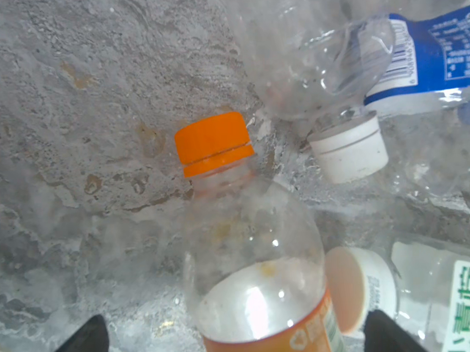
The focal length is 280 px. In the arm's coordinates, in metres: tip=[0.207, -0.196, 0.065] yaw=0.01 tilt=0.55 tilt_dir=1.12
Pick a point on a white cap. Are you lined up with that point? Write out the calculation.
White cap: pixel (350, 152)
Spot straight below the gripper: (229, 324)
Offset right in the image: about 0.056 m
Offset up in the image: about 0.057 m
Image right, in the arm's axes = (cos(yaw), sin(yaw)) = (cos(0.01), sin(0.01)) = (1.000, 0.010)
Image up, in the arm's axes = (-sin(yaw), cos(yaw)) = (-0.010, 1.000)
Move = offset right * image right + offset up * image up = 0.056 * (1.000, 0.010) + 0.057 * (-0.010, 1.000) = (0.055, 0.058) m
Goal = tip + move = (0.207, -0.196) + (0.055, 0.058) = (0.262, -0.138) m
Length of the move = sqrt(0.055^2 + 0.058^2) = 0.080 m
Lined up (within 0.02 m)? 0.080 >= 0.02, so no
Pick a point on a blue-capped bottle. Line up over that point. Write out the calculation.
Blue-capped bottle: pixel (437, 101)
Spot straight below the gripper: (229, 324)
Offset right in the image: about 0.103 m
Offset up in the image: about 0.081 m
Image right, in the arm's axes = (cos(yaw), sin(yaw)) = (cos(0.01), sin(0.01)) = (1.000, 0.010)
Image up, in the arm's axes = (-sin(yaw), cos(yaw)) = (-0.010, 1.000)
Move = offset right * image right + offset up * image up = 0.103 * (1.000, 0.010) + 0.081 * (-0.010, 1.000) = (0.102, 0.082) m
Goal = tip + move = (0.207, -0.196) + (0.102, 0.082) = (0.309, -0.114) m
Length of the move = sqrt(0.102^2 + 0.082^2) = 0.131 m
Lined up before the move (within 0.02 m)? 0.131 >= 0.02, so no
